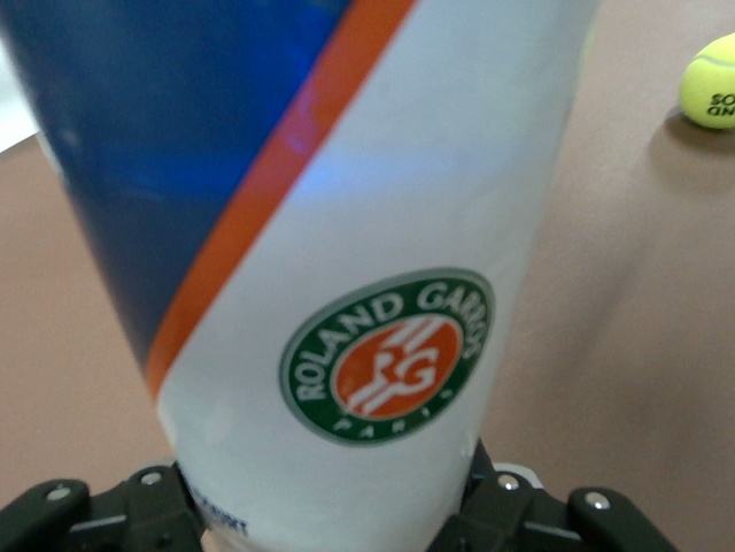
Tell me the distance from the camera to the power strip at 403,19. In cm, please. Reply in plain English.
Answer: I can't see the power strip here.
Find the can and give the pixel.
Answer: 346,265
